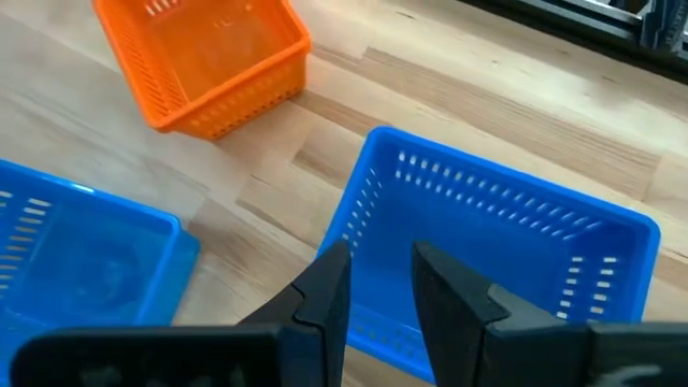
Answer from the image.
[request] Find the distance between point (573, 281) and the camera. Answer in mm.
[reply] 216 millimetres
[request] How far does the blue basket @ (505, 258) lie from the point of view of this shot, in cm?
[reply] 22.8 centimetres
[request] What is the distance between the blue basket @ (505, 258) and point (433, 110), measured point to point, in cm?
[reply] 11.7 centimetres
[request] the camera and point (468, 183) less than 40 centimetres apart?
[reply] yep
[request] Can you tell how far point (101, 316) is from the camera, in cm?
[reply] 24.4 centimetres
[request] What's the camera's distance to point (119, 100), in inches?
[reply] 11.2 inches
